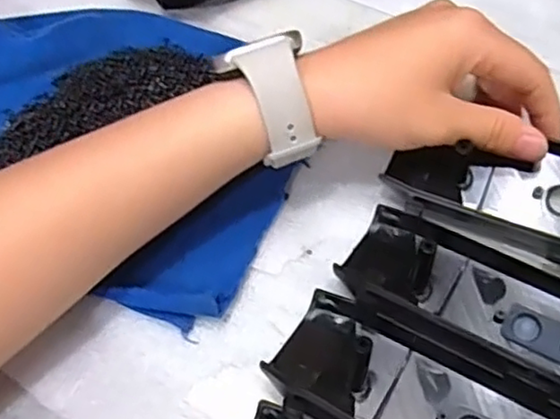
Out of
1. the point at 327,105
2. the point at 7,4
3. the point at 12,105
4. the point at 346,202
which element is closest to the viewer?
the point at 327,105

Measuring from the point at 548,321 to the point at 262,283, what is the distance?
0.131 m

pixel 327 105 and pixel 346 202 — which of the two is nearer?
pixel 327 105

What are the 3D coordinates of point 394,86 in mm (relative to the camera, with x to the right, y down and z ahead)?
(49, -52, 276)

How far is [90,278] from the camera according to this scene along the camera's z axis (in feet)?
0.959

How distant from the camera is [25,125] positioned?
14.57 inches

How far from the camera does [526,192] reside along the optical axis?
12.29 inches

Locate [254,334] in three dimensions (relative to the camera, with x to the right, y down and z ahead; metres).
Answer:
(-0.011, 0.056, 0.307)

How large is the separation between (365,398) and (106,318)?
0.128 m

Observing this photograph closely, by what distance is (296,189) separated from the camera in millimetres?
341

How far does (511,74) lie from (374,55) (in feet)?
0.206

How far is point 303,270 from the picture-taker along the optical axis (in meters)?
0.318

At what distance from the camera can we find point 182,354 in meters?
0.305

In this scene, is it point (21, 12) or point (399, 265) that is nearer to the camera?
point (399, 265)

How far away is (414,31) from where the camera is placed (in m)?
0.281

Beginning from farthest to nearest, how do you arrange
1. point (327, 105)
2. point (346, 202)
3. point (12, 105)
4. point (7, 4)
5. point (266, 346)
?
point (7, 4), point (12, 105), point (346, 202), point (266, 346), point (327, 105)

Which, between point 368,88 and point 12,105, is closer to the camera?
point 368,88

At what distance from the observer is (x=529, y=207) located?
0.312 metres

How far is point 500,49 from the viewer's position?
10.88 inches

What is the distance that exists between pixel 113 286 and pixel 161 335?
3.2cm

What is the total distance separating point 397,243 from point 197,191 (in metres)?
0.096

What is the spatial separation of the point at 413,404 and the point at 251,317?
0.083 metres

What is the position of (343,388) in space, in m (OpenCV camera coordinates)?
(0.027, 0.074, 0.279)
